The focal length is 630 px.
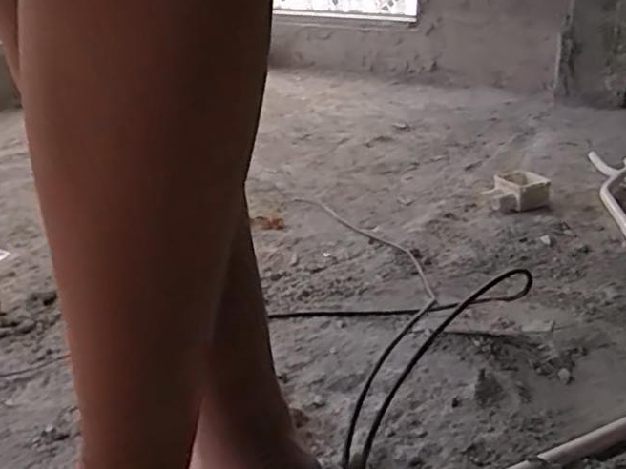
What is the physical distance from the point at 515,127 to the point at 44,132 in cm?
167.2

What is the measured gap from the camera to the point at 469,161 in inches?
60.62

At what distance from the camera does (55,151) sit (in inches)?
9.47

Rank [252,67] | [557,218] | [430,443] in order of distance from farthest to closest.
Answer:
1. [557,218]
2. [430,443]
3. [252,67]

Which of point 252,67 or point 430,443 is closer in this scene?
point 252,67

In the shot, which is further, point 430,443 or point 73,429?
point 73,429

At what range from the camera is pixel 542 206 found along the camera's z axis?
3.640ft

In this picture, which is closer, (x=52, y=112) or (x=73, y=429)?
(x=52, y=112)

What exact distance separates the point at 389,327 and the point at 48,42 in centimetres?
59.6

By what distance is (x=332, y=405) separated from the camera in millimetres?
632

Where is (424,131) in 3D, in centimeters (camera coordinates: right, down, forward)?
(34.3, -31.7, 189.5)

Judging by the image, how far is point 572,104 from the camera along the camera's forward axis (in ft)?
7.06

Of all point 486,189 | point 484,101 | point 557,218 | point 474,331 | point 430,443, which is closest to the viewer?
point 430,443

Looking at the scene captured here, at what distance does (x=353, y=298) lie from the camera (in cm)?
82.4

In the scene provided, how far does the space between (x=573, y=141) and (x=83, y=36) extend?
62.26 inches

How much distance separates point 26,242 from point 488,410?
827 millimetres

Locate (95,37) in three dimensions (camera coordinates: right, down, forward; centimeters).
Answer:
(-7.1, -6.6, 21.5)

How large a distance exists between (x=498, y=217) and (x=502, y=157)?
0.45m

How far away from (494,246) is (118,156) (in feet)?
2.69

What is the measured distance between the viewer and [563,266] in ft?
2.95

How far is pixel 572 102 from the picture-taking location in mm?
2176

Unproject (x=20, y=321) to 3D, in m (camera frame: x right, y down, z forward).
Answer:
(-0.367, 0.109, 0.845)

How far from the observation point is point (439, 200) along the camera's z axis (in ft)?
3.95
